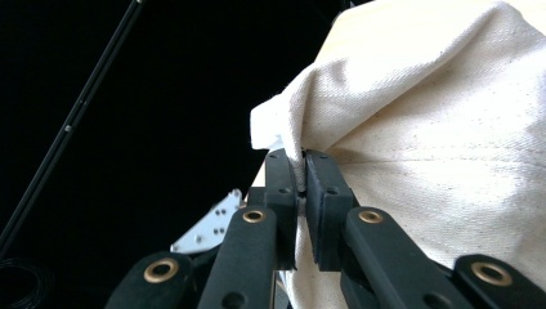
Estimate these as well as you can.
What is the depth value of the fabric at (439,129)? Answer: 13.9 cm
How much farther away does the spot at pixel (220,14) sit than the spot at pixel (34,52)? Answer: 27.0 cm
How far does the camera sit from the spot at pixel (169,81)? Answer: 106.4 cm
Find the depth of the spot at pixel (438,90). Answer: 13.3 cm
Need the closer of the spot at pixel (446,86) and the spot at pixel (386,27) to the camera. Answer: The spot at pixel (446,86)
Tell me the distance from the camera to the spot at pixel (32,68). Answer: 85.5 cm
Please give distance of the fabric at (439,129) from the spot at pixel (169,81). Answer: 107.4 cm
